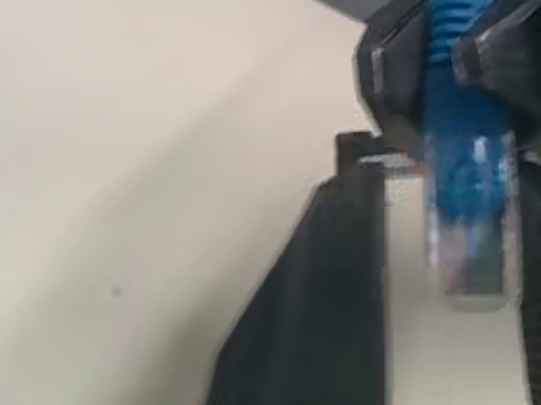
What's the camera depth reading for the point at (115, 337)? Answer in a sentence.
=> The point at (115, 337) sits 0.234 m from the camera.
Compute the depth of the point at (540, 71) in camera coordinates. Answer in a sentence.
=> From the lens, the point at (540, 71) is about 0.086 m away.
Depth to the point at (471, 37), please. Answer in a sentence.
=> The distance between the lens and the point at (471, 37) is 0.083 m.
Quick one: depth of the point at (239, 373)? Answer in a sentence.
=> In this image, the depth of the point at (239, 373) is roughly 0.067 m.
